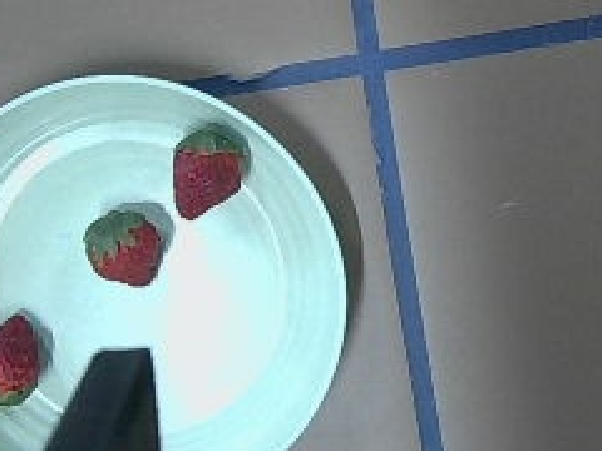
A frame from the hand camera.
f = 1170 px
* **the strawberry at 121,239 - width:** 34 millimeters.
